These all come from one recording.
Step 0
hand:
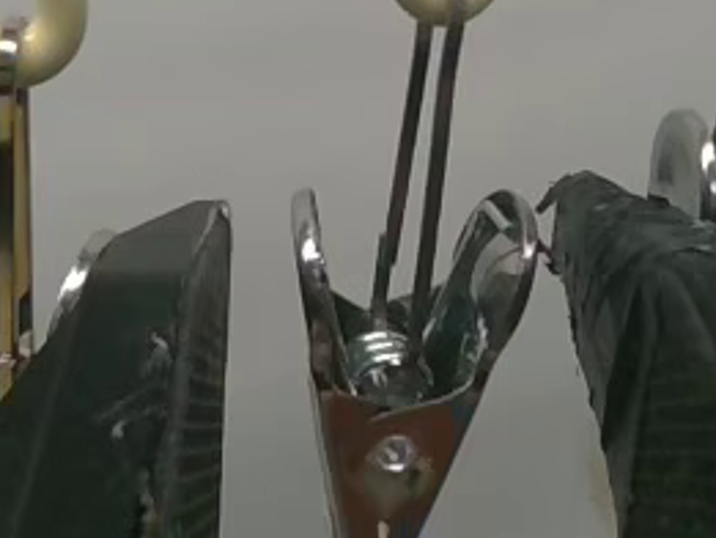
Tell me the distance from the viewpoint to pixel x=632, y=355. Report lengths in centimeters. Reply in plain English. Estimated at 8.3 centimeters.
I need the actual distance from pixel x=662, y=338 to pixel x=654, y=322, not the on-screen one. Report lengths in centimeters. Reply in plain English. Approximately 0.2 centimeters.
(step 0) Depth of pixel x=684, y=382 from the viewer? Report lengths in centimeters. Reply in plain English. 7.5 centimeters from the camera.
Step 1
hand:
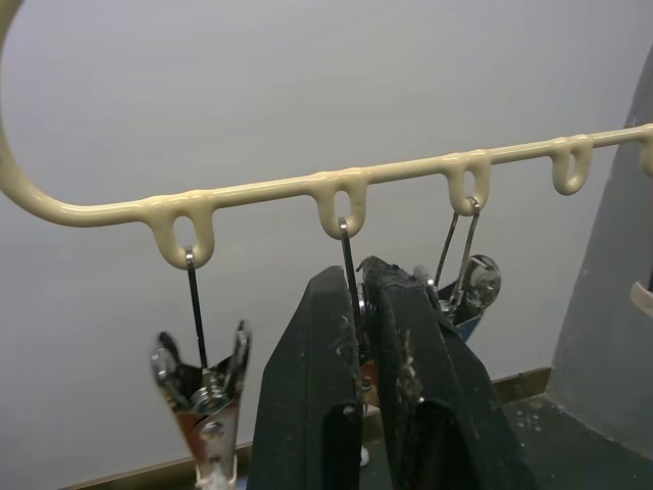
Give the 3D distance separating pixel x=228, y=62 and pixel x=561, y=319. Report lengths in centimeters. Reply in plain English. About 98.7 centimeters apart.
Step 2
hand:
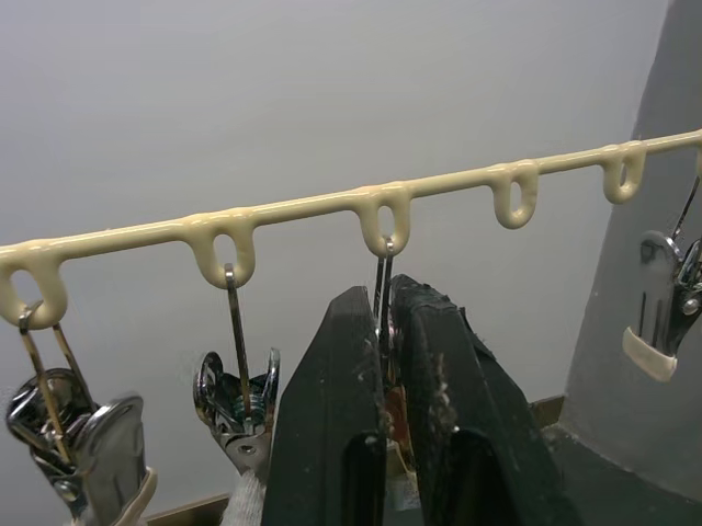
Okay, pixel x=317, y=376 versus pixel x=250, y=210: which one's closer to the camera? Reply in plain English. It's pixel x=317, y=376.
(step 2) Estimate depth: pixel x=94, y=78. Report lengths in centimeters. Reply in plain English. About 52.8 centimeters from the camera.
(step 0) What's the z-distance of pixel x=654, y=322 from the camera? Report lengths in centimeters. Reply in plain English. I'd say 8.0 centimeters.
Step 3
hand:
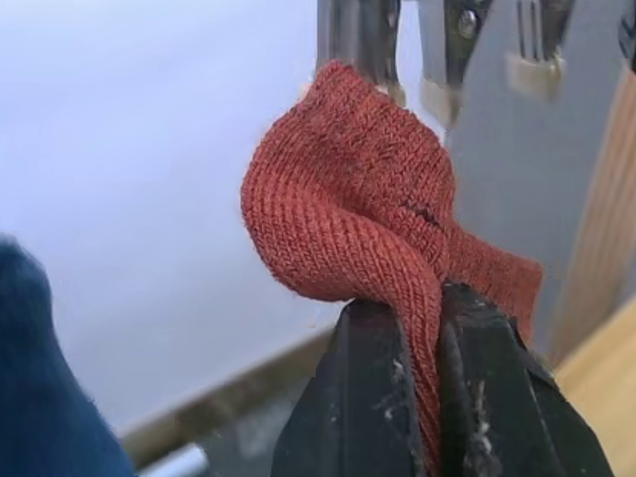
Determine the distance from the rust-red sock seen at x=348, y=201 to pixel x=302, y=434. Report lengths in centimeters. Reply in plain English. Just about 4.1 centimeters.
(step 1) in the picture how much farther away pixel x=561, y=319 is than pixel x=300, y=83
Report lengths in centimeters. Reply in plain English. Something like 41.1 centimeters.
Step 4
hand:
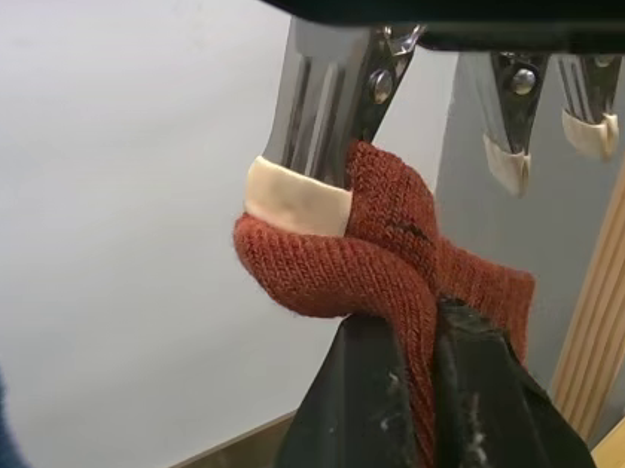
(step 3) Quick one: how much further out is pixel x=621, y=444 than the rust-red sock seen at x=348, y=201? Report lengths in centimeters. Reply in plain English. Around 20.2 centimeters deeper.
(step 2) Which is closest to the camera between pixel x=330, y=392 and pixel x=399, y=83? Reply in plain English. Pixel x=330, y=392 is closest.
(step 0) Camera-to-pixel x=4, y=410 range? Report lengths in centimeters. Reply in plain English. About 7.0 centimeters from the camera.
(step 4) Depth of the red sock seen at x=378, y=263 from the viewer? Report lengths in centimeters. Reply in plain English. I'd say 8.1 centimeters.
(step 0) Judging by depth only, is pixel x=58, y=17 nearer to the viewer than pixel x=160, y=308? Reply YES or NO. NO
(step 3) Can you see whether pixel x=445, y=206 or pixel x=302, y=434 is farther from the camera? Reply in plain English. Pixel x=445, y=206 sits farther back.
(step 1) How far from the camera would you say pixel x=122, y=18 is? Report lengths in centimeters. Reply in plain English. Roughly 52.3 centimeters.
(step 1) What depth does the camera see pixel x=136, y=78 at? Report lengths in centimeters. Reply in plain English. It's roughly 55.4 centimeters from the lens.
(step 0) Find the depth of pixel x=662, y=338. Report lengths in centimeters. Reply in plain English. 7.9 centimeters from the camera.
